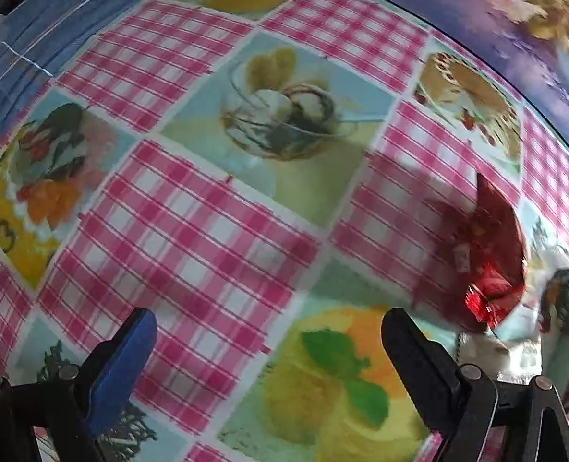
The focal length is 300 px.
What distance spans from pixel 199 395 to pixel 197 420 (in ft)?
0.048

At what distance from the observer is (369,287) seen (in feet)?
0.495

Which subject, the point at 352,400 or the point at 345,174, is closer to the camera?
the point at 352,400

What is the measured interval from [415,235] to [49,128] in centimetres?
26.1

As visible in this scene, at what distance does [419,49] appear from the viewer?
8.24 inches

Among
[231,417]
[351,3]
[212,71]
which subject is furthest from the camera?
[351,3]

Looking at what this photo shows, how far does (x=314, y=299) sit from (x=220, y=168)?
0.087 meters

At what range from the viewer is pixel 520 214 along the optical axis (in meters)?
0.176

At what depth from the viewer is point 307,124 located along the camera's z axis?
17.3cm

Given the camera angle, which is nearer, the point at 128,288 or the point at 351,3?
the point at 128,288

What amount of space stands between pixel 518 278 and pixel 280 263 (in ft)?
0.424

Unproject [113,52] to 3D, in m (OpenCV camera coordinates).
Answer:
(-0.137, -0.147, 0.177)

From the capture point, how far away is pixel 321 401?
13.3 cm

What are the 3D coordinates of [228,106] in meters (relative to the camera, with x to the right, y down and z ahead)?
(-0.034, -0.078, 0.170)

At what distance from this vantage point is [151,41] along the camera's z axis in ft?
0.597

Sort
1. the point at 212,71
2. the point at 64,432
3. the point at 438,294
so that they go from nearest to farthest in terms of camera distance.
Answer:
1. the point at 64,432
2. the point at 438,294
3. the point at 212,71

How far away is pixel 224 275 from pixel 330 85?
14.2cm

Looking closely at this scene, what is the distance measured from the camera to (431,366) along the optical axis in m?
0.074

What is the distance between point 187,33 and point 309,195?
0.167m

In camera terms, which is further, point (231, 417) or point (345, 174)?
point (345, 174)

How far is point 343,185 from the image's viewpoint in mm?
164

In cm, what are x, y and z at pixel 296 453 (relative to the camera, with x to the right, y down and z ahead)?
(0.9, 11.8, 12.4)

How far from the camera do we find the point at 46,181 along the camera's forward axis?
0.146m
